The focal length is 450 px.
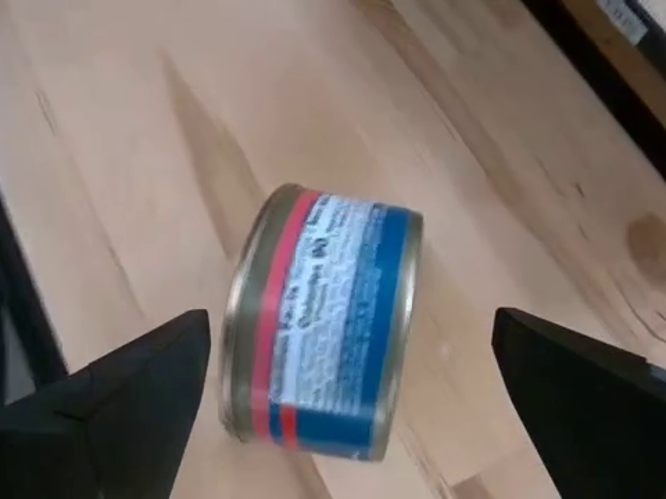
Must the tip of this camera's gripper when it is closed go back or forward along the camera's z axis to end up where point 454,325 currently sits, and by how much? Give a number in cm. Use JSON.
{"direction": "forward", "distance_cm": 7.1}

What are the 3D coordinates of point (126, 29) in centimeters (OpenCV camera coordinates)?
(-11.2, -12.0, 23.9)

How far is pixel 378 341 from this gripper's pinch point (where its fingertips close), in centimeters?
0.6

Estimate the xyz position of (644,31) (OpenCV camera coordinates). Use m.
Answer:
(0.093, -0.066, 0.138)

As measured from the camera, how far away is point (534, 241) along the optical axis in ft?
0.58

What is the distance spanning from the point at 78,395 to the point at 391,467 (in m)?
0.15

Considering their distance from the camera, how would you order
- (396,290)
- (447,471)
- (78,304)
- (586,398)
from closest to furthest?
(586,398) → (396,290) → (447,471) → (78,304)

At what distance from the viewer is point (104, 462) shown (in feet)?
0.20

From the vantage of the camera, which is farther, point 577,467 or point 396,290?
point 396,290

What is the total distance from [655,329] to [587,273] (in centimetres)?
2.9

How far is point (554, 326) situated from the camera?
0.10 meters

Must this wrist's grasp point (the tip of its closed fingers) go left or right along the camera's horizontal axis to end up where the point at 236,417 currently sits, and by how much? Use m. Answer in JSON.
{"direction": "left", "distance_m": 0.032}

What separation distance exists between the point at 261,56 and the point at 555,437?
20.0 cm

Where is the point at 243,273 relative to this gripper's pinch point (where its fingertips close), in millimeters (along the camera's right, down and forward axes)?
(-29, -13, 6)

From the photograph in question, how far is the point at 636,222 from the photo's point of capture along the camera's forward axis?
171mm

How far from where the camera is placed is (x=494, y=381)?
0.17 meters

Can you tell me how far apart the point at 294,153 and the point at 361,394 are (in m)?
0.13

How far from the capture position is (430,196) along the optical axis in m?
0.19

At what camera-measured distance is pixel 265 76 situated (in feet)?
0.70

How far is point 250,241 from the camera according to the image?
4.73 inches

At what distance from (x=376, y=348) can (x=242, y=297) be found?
0.117 feet

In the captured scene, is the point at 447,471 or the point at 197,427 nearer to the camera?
the point at 447,471

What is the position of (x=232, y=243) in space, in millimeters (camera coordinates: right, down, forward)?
(-47, -3, 207)

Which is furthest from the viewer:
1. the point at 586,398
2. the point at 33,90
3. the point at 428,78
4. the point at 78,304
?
the point at 33,90

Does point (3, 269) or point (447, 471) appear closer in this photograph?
point (447, 471)

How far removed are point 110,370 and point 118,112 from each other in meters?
0.20

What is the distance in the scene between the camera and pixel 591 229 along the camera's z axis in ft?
0.57
